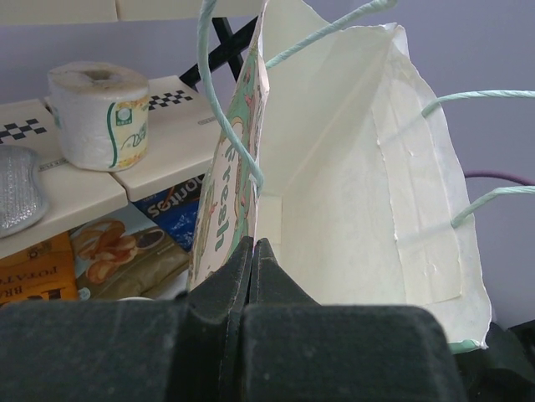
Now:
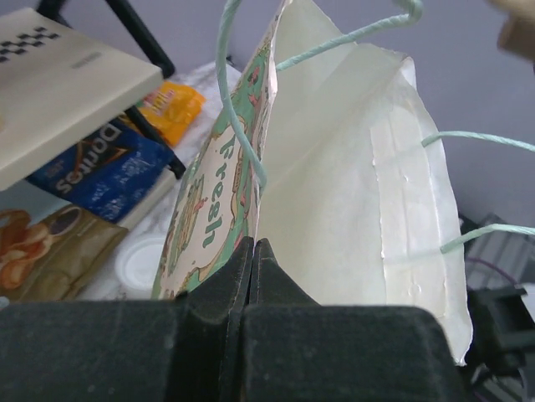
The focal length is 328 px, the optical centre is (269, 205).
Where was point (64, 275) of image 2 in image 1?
[138, 284]
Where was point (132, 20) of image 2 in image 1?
hidden
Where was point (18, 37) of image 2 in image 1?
[164, 94]
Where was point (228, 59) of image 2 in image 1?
hidden
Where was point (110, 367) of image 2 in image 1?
on the gripper
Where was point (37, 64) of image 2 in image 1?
[173, 115]
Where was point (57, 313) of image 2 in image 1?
on the gripper
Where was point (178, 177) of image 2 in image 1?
hidden
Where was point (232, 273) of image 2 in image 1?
on the gripper
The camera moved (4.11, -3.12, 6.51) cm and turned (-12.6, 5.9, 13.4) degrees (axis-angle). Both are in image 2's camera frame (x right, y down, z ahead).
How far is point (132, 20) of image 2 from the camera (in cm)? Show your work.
Same point in image 1: hidden, so can't triangulate
Estimated depth: about 40.9 cm
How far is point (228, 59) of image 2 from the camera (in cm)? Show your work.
Same point in image 1: hidden, so can't triangulate
Estimated depth: about 91.5 cm
